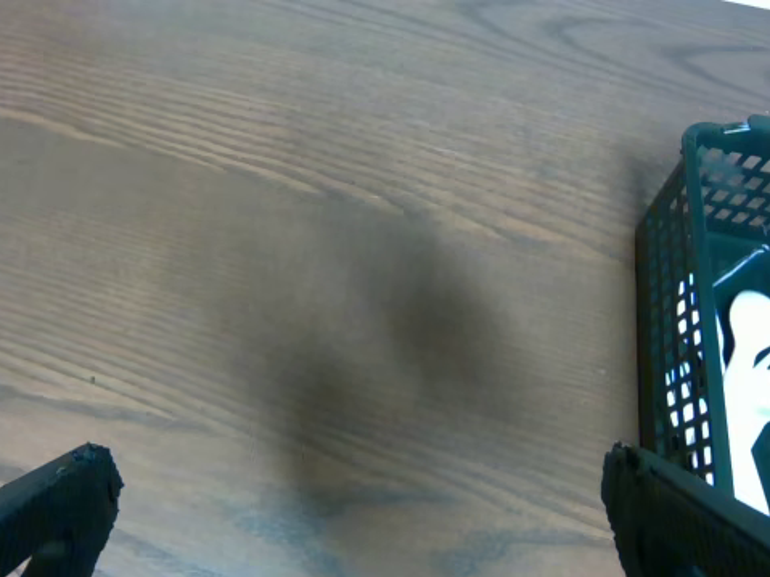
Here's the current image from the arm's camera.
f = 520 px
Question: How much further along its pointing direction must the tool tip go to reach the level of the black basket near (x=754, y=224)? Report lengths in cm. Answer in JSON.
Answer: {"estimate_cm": 27.8}

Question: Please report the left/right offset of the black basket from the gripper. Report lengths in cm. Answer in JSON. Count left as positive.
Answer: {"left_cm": -28.1}

